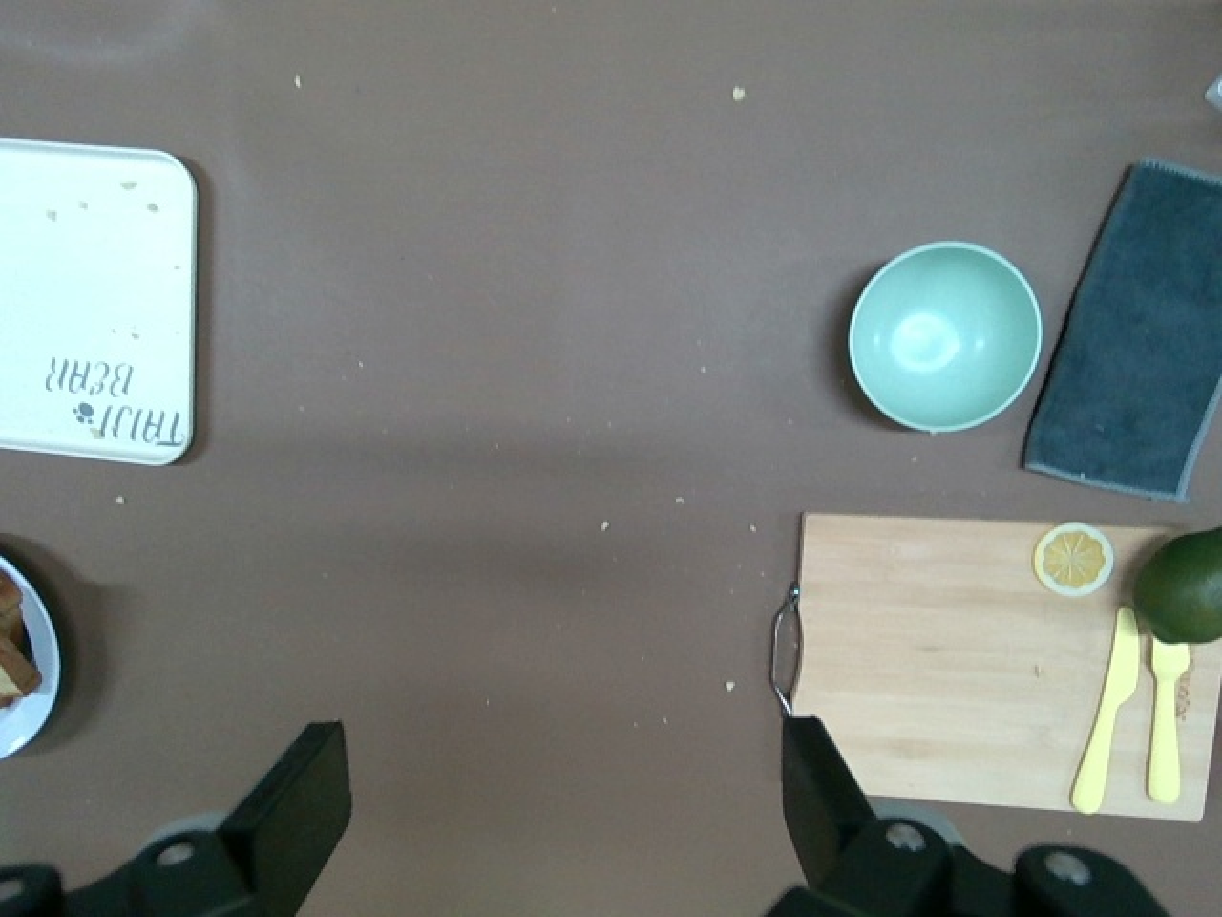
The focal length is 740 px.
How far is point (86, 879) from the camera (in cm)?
72.0
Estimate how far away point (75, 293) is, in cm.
64.0
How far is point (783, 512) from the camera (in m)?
0.604
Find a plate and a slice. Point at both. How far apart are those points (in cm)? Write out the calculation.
Plate: at (96, 218), depth ≈ 62.9 cm
Slice: at (1075, 558), depth ≈ 57.2 cm
Difference in the image plane ≈ 85.4 cm
Depth difference = 62.9 − 57.2 = 5.7 cm
Straight-line distance = √(difference in the image plane² + depth difference²) = √(85.4² + 5.7²) = 85.6 cm
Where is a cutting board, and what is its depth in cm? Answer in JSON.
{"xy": [951, 677], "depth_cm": 59.4}
